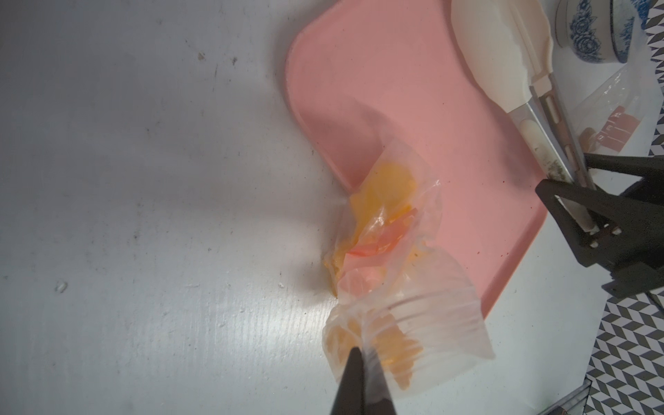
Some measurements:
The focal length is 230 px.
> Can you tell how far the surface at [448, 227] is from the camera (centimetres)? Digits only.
23.2
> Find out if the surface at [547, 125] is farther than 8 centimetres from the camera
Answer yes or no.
yes
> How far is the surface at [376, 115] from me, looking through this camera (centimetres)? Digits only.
17.3
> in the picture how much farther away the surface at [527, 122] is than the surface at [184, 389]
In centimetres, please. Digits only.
5.4
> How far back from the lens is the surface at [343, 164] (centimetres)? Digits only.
16.7
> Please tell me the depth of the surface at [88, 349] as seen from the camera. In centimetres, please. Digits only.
11.7
